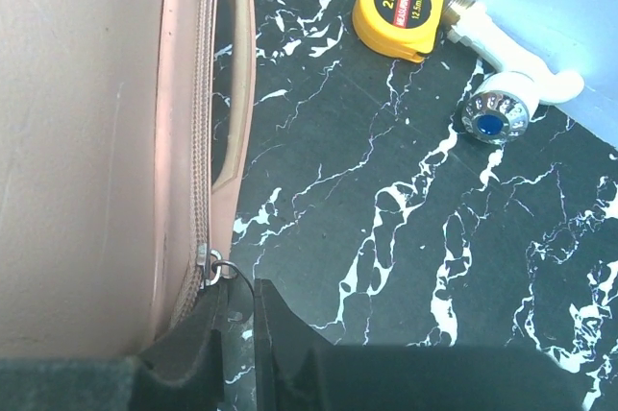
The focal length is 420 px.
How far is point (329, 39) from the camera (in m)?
0.287
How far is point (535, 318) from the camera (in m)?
0.260
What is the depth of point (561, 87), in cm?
27.7
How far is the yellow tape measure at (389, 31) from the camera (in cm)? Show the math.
Real span: about 5.2 cm
Edges: (356, 31), (436, 31)
Span in the image = 436 - 356 = 80 px
Distance = focal length * real span / span in the image = 420 * 5.2 / 80 = 27.3 cm
